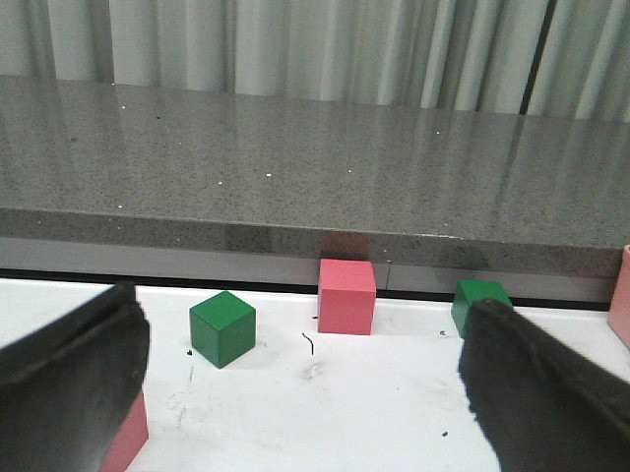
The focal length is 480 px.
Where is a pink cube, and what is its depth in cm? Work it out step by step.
Location: (346, 294)
Opposite edges: (344, 332), (349, 261)
Size in pixels = √((349 - 344)² + (332 - 261)²) = 71 px
Physical size ≈ 8.0 cm
Depth = focal length · physical size / size in pixels = 480 · 8.0 / 71 = 54.1 cm
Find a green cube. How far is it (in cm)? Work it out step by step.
Location: (221, 320)
Opposite edges: (193, 346), (253, 307)
Size in pixels = √((253 - 193)² + (346 - 307)²) = 72 px
Physical size ≈ 7.5 cm
Depth = focal length · physical size / size in pixels = 480 · 7.5 / 72 = 50.0 cm
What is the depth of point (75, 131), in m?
0.800
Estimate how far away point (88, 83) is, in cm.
110.4
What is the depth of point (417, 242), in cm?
56.5
